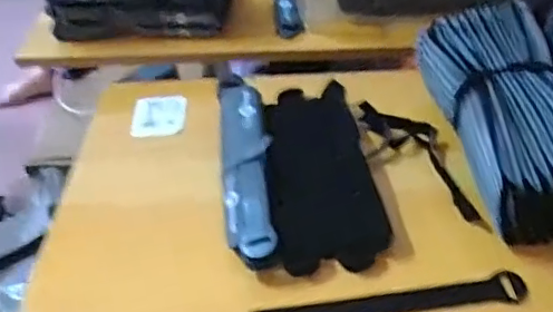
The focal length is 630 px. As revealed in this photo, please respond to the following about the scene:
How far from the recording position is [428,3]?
69.0cm

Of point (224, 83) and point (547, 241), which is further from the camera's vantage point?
point (224, 83)

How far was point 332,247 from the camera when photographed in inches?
18.96

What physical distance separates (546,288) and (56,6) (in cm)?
56.9

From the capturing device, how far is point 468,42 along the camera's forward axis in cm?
54.7

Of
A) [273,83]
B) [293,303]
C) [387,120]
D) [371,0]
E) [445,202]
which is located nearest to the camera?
[293,303]

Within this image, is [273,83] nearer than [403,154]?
No

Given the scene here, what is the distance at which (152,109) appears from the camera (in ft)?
2.10

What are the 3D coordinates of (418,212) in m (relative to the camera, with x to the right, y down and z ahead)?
(0.116, 0.046, 0.517)

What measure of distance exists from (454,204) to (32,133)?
6.023 feet

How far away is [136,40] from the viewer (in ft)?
2.46

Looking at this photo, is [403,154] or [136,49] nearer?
[403,154]

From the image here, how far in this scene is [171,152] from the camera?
0.62 metres

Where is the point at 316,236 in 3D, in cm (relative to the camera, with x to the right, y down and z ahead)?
(3.0, 6.2, 48.7)

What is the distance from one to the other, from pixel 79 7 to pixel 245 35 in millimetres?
191

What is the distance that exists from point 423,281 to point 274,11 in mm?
408

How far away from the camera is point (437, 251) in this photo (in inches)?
19.11

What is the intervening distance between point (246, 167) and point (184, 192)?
10.7cm

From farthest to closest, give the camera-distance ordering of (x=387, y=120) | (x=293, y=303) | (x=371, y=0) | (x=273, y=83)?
(x=371, y=0) > (x=273, y=83) > (x=387, y=120) > (x=293, y=303)

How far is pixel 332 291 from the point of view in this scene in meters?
0.47

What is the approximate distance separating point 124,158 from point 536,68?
369 millimetres

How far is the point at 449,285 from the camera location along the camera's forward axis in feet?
1.52

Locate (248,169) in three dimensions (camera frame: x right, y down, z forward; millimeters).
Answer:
(-23, 11, 512)
